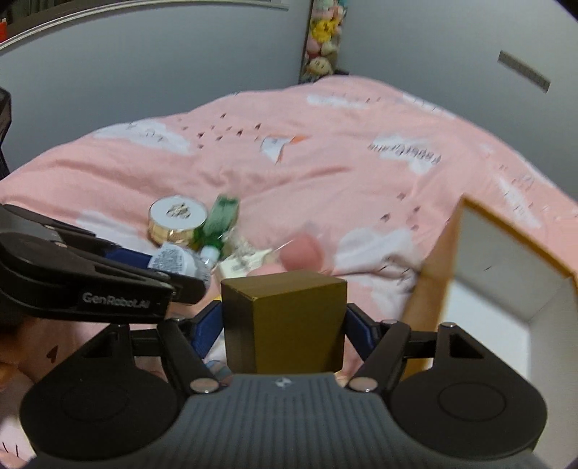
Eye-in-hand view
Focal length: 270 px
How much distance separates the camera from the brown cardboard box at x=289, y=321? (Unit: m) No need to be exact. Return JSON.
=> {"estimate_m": 0.11}
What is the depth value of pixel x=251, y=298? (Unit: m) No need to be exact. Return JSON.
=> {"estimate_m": 0.11}
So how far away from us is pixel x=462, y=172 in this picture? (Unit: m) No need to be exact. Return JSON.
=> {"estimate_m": 0.47}
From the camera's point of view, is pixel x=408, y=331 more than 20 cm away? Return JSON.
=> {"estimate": false}
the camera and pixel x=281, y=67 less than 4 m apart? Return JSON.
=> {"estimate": true}
